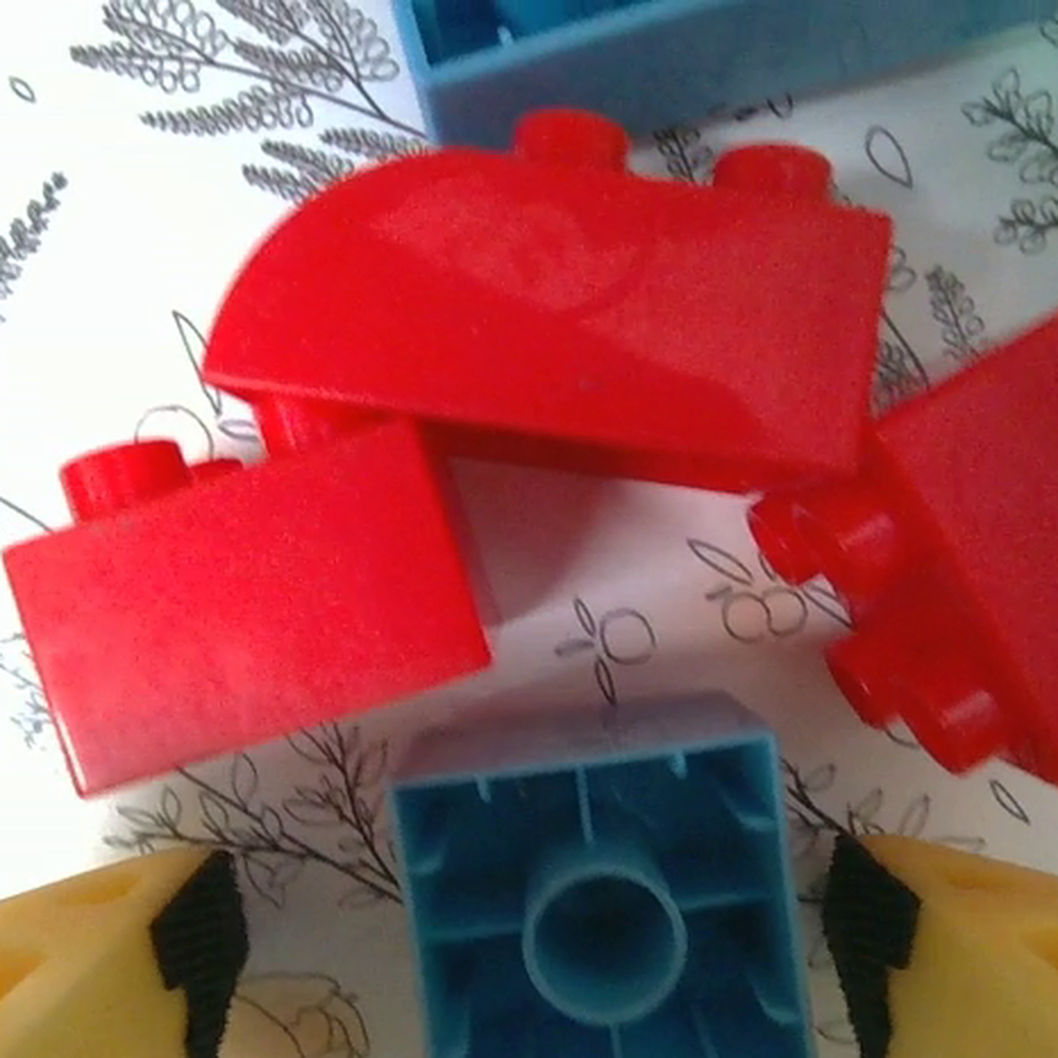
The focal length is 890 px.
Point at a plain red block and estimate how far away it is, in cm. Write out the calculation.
Location: (255, 602)
Edge pixels: (37, 665), (455, 533)
Size in pixels = √((455 − 37)² + (665 − 533)²) = 438 px
Real size ≈ 3.1 cm
Depth = focal length × real size / size in pixels = 890 × 3.1 / 438 = 6.3 cm
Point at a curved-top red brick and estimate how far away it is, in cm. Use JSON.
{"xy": [550, 296], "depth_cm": 6.2}
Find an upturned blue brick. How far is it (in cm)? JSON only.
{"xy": [589, 943], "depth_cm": 7.9}
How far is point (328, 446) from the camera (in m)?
0.063
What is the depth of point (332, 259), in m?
0.062
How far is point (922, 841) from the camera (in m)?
0.086
